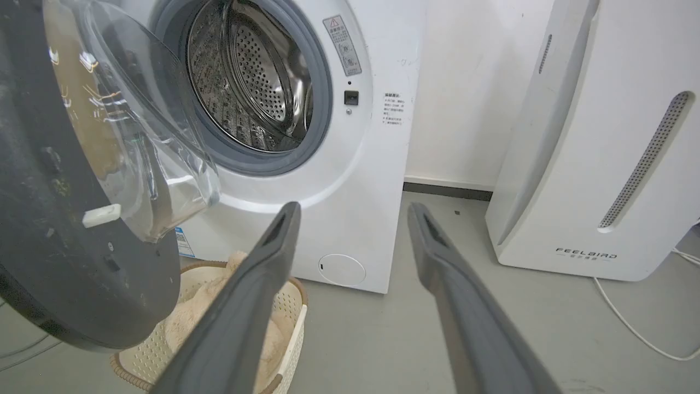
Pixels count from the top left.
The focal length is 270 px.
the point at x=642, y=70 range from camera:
42.3 centimeters
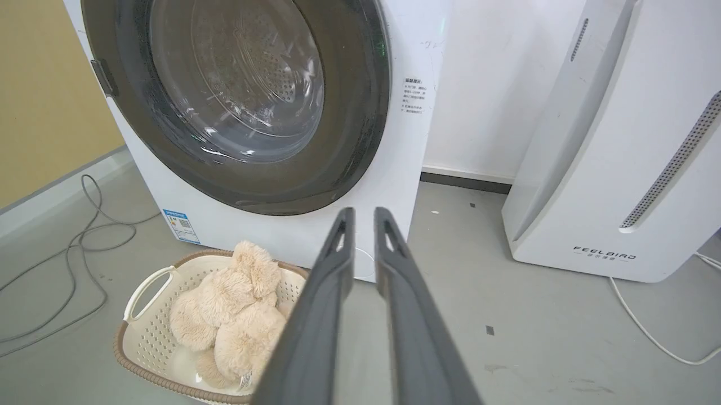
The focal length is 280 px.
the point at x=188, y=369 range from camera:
49.2 centimeters
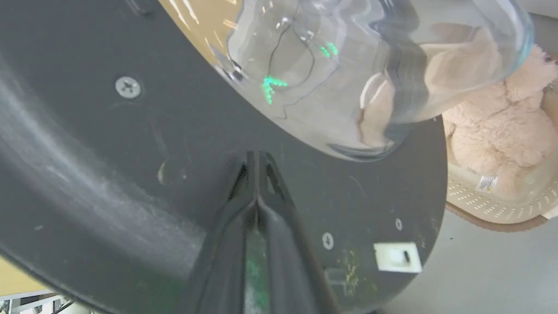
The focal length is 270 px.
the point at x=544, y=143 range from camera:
38.6 centimeters
